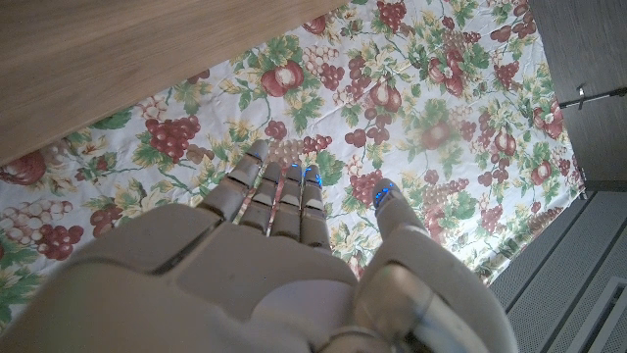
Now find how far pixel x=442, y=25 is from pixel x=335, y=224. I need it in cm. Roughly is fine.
I'd say 59 cm.
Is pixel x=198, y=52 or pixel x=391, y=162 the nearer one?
Pixel x=198, y=52 is nearer.
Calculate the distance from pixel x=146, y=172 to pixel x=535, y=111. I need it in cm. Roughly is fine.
About 108 cm.
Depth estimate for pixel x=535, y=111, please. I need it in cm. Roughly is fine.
I'd say 71 cm.
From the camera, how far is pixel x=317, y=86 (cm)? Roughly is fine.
Somewhere near 50 cm.
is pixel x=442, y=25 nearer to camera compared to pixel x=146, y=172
no
